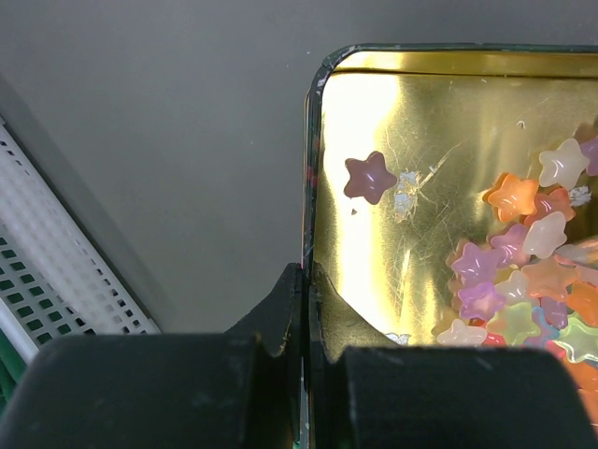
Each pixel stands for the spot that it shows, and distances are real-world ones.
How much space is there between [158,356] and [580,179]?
178mm

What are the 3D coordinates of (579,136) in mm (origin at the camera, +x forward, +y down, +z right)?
(148, -36, 113)

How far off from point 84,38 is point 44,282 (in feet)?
0.596

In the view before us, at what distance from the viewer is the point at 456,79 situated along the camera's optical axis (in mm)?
144

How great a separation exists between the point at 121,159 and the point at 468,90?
0.826 feet

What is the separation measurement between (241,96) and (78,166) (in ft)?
0.554

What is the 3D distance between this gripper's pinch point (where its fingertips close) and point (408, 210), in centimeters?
5.2

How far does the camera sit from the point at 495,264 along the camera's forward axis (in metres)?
0.161

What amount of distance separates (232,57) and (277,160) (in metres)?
0.071

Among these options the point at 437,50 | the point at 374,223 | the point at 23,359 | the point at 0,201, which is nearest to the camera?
the point at 437,50

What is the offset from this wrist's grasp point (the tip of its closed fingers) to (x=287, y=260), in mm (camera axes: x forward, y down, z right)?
(103, 5, -12)

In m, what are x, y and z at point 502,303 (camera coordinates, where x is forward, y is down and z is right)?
(0.163, 0.035, 0.089)

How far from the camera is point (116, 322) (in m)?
0.277

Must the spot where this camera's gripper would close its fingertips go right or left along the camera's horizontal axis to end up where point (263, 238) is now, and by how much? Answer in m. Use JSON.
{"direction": "left", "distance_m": 0.029}

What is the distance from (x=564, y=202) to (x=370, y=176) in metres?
0.084

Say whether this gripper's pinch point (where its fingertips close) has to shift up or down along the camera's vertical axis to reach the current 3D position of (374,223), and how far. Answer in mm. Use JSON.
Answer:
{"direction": "up", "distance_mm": 20}

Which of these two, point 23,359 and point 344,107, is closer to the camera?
point 344,107

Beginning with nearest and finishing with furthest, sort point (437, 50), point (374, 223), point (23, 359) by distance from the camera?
point (437, 50), point (374, 223), point (23, 359)

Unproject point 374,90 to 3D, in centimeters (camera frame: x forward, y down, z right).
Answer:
(14.5, -5.4, 2.8)

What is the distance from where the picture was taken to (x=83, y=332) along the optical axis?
0.250 m

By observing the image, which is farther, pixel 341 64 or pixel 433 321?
pixel 433 321

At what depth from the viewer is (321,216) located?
6.10 inches

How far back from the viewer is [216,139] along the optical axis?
250 mm

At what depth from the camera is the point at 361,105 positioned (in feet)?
0.478

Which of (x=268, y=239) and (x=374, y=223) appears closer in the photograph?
(x=374, y=223)

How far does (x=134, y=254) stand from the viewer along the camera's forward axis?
1.004 ft

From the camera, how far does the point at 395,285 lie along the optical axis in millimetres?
164
